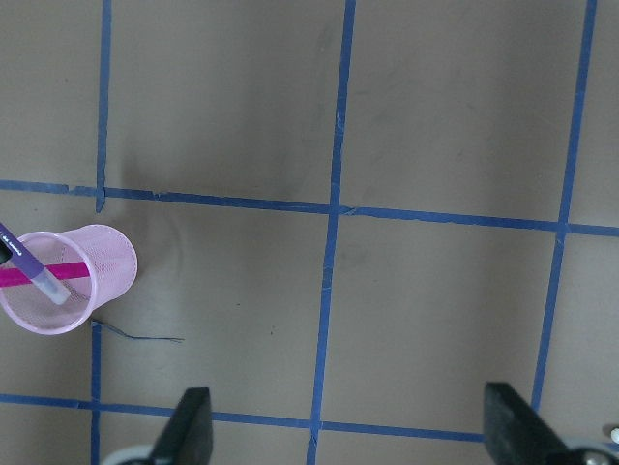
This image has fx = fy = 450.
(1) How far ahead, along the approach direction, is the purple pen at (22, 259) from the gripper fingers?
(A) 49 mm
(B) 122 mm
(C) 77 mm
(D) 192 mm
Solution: D
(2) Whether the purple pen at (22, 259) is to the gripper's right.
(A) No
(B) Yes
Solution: A
